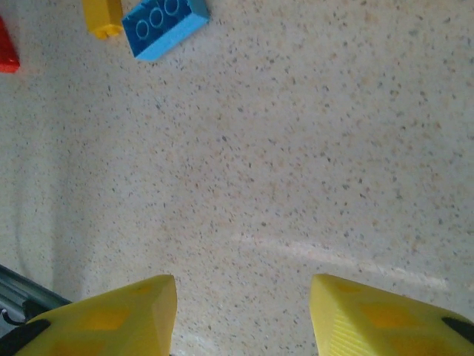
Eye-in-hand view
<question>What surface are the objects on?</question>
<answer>A pale, speckled surface</answer>
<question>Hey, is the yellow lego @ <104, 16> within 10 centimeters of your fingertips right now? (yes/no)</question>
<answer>No</answer>
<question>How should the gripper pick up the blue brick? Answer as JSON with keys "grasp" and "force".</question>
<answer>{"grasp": "pinch two opposite sides", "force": "gentle to moderate"}</answer>
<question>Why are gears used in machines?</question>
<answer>Gears pass on rotation and can change its speed, torque or direction.</answer>
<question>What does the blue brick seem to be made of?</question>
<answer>Hard plastic</answer>
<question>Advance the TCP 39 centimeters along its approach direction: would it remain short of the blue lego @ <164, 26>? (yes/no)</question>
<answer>No</answer>
